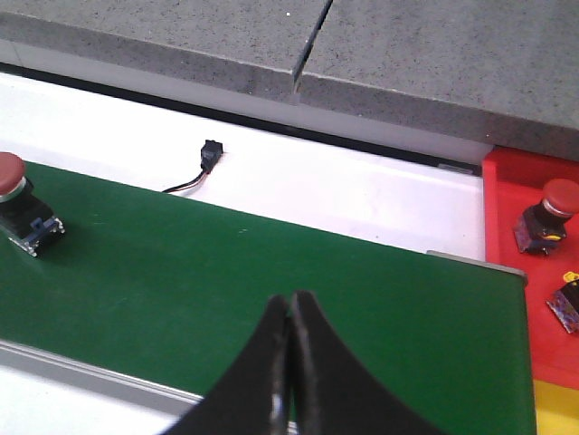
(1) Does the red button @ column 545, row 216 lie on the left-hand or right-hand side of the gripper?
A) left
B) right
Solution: B
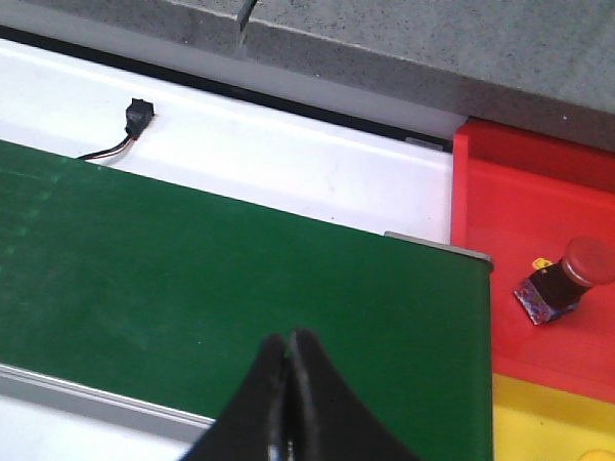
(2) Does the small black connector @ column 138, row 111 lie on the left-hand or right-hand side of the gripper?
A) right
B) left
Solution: B
